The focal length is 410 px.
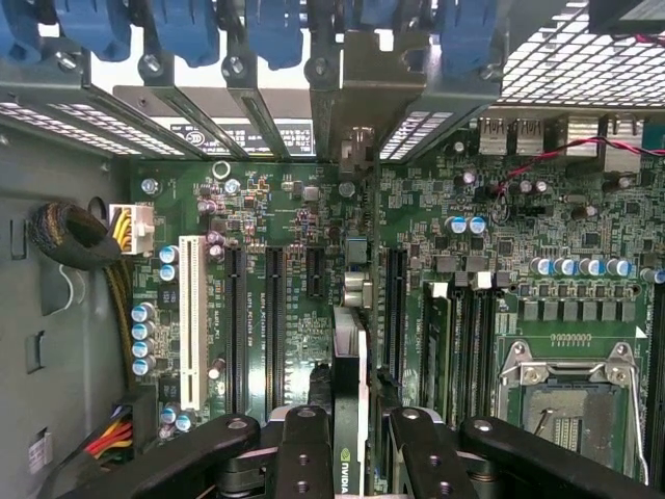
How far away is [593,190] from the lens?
21.2cm

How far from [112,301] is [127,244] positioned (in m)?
0.038

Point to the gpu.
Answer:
(349, 353)

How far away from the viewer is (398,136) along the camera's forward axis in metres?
0.150

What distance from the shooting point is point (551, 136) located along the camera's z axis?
192 millimetres

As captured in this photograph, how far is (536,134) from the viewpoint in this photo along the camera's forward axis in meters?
0.192

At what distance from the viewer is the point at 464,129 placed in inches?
7.44

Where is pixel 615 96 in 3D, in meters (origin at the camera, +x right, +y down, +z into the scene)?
(0.111, -0.062, 0.158)

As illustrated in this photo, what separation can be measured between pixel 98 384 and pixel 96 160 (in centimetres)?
10.6

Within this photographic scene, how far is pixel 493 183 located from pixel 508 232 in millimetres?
27

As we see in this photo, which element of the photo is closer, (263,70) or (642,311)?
(263,70)

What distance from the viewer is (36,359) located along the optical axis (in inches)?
6.07

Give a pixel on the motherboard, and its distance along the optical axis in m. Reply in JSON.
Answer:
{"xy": [281, 208], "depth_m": 0.210}

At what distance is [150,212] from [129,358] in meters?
0.077

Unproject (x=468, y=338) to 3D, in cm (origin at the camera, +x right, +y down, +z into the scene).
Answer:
(7.1, 4.4, 21.3)

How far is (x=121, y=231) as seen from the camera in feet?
0.591

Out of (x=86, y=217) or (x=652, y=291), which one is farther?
(x=652, y=291)

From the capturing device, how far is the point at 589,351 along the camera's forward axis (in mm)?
216

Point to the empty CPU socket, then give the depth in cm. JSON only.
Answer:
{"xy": [566, 385], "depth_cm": 21.6}

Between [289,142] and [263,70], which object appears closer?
[263,70]
